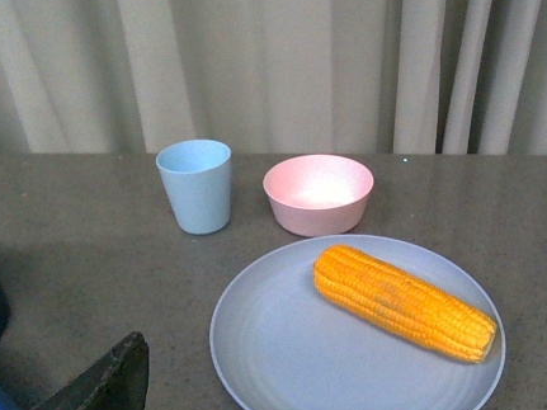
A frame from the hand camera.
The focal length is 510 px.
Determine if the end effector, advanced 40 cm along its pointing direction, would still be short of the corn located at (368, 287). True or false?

false

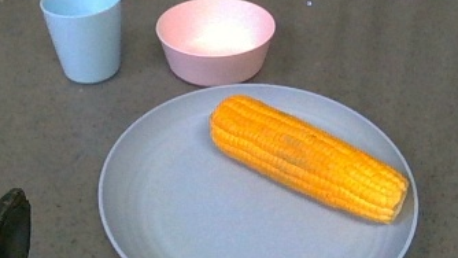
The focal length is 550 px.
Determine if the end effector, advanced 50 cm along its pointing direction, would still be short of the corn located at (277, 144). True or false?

false

